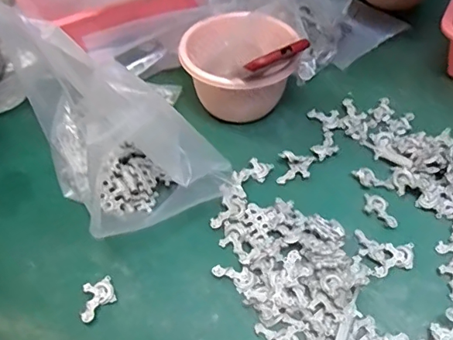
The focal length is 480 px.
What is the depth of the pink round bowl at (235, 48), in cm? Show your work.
Edge pixels: (178, 57), (299, 57)
Actual size: about 15.4 cm
Size in the image = 299 - 178 = 121 px
Distance = focal length * actual size / size in the image = 480 * 15.4 / 121 = 61.1 cm
